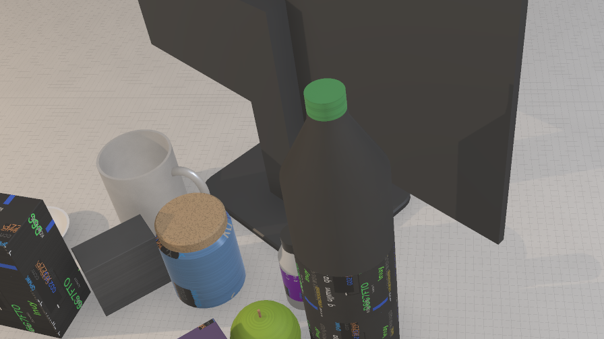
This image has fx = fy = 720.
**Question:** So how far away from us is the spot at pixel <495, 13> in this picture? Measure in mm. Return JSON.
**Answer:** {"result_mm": 497}

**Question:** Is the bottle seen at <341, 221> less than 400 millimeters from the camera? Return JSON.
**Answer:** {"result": false}

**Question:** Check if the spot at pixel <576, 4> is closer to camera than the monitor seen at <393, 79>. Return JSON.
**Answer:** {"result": false}

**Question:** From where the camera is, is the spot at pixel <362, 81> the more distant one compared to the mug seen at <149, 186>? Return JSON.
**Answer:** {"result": false}

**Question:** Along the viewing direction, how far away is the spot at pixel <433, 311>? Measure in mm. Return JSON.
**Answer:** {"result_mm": 734}

